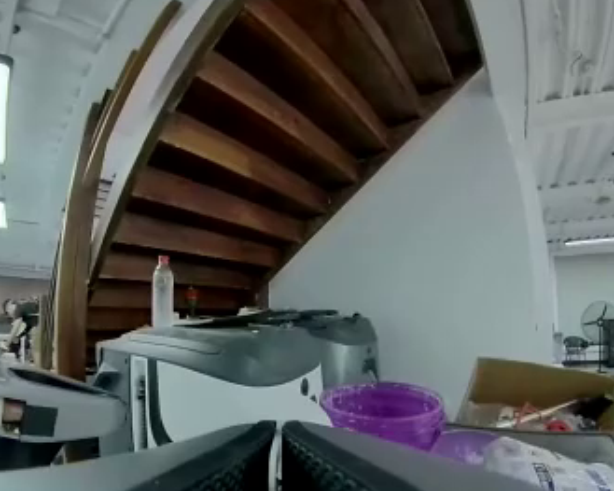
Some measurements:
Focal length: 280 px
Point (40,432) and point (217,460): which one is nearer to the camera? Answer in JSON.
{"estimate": "point (217,460)"}

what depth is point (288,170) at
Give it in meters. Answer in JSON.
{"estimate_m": 1.54}

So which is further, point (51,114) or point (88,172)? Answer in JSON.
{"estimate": "point (51,114)"}

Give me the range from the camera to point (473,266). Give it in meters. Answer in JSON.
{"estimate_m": 1.38}

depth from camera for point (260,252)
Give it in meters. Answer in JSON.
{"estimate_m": 1.92}

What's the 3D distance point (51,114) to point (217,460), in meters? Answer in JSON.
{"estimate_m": 2.62}

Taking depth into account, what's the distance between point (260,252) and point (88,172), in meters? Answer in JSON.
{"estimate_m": 1.16}

